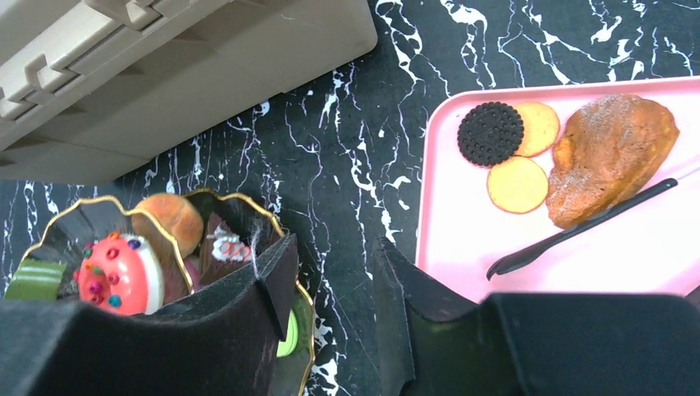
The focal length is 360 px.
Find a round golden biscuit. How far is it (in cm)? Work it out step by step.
Pixel: (541, 119)
Edges: (536, 102), (538, 153)
Size in pixels = sqrt((538 - 536)^2 + (153 - 102)^2) = 51 px
True size ≈ 3.8 cm
Distance = focal length * true size / size in pixels = 360 * 3.8 / 51 = 26.8 cm
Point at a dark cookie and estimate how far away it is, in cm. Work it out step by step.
Pixel: (489, 135)
Edges: (466, 158), (514, 109)
Size in pixels = sqrt((514 - 466)^2 + (158 - 109)^2) = 69 px
True size ≈ 4.9 cm
Distance = focal length * true size / size in pixels = 360 * 4.9 / 69 = 25.6 cm
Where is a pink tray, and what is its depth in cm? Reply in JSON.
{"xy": [635, 256], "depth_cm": 23.6}
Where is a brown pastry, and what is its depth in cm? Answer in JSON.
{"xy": [611, 150], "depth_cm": 22.8}
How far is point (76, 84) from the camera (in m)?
0.24
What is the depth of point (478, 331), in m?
0.04
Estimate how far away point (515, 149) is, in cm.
26.1
